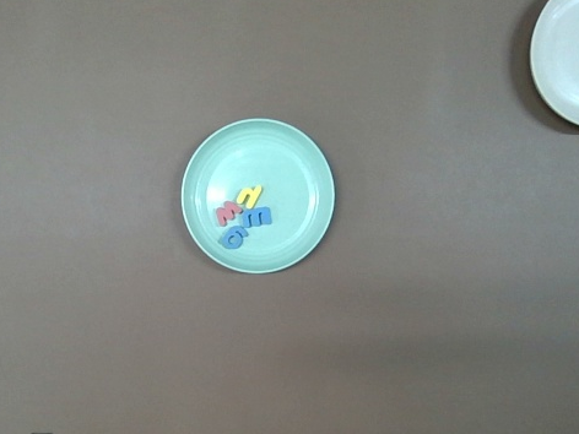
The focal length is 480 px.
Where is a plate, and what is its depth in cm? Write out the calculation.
Location: (259, 182)
Edges: (258, 119), (258, 272)
Span in pixels = 272 − 119 = 153 px
True span ≈ 20.0 cm
Depth = focal length × true span / span in pixels = 480 × 20.0 / 153 = 62.7 cm
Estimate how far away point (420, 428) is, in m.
0.68
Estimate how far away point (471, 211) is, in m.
0.64
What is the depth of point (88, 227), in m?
0.66
